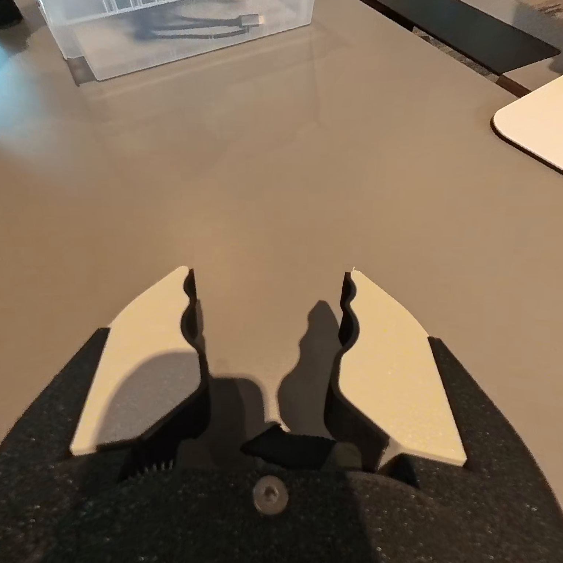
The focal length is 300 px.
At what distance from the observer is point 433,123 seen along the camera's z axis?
0.279 metres

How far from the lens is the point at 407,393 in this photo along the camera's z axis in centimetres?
7.4

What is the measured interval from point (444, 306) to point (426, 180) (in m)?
0.111

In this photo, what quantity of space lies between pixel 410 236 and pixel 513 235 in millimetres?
72

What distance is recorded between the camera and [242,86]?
0.307 m

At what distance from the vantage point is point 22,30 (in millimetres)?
368

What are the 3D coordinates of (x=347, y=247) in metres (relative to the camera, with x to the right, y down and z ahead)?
(0.045, -0.023, 0.207)

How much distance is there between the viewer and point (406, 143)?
26.5cm

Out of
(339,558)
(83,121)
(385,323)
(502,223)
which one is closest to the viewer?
(339,558)

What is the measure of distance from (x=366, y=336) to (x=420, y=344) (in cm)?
1.6

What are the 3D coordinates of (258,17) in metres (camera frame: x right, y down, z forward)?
(-0.026, -0.298, 0.341)

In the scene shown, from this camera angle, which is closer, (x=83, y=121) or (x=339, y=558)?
(x=339, y=558)

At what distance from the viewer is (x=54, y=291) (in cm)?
18.4

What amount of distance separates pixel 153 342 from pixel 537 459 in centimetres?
18.4

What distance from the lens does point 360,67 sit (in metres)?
0.329

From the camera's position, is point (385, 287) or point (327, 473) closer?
point (327, 473)

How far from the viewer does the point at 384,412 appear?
0.227ft

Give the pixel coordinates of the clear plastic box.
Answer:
[174, 4]
